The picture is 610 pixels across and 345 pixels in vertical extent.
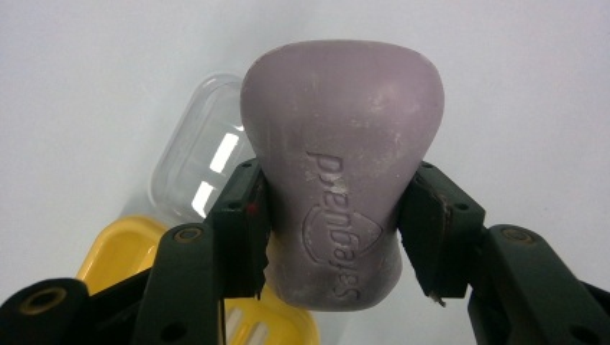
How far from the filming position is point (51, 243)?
20.8 cm

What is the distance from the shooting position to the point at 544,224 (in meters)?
0.183

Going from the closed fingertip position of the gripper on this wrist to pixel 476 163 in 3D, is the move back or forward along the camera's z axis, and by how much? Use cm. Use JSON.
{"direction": "forward", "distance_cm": 7.4}

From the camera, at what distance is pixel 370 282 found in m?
0.090

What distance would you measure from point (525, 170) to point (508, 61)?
6.8 centimetres

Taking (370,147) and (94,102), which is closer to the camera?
(370,147)

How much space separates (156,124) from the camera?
20.6cm

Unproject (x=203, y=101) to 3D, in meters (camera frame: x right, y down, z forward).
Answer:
(-0.066, -0.047, 0.203)

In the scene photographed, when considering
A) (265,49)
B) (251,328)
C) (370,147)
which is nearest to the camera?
(370,147)

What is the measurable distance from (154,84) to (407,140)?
0.626 ft

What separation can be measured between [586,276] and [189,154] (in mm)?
249

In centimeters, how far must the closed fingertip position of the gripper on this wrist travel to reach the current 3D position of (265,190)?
3.4

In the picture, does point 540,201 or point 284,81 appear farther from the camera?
point 540,201

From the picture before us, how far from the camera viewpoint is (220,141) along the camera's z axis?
0.201 metres

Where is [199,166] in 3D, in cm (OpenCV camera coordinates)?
(-6.8, -0.4, 20.1)

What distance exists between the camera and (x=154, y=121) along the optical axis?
0.206 meters

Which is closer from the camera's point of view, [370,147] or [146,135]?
[370,147]

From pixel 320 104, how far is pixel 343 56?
13mm

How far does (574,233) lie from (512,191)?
4.2cm

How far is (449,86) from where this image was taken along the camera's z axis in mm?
192

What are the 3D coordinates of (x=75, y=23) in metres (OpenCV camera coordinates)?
(-0.160, -0.104, 0.216)

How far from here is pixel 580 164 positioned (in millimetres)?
183

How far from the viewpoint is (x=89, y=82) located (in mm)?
212

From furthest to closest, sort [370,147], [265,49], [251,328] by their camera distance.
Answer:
[265,49], [251,328], [370,147]

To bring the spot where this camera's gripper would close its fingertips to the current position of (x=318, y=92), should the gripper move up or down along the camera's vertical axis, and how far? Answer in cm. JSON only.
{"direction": "up", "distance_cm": 2.5}

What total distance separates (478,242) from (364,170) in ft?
0.099

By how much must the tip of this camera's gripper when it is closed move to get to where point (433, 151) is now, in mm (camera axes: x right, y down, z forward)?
(69, -20, 76)
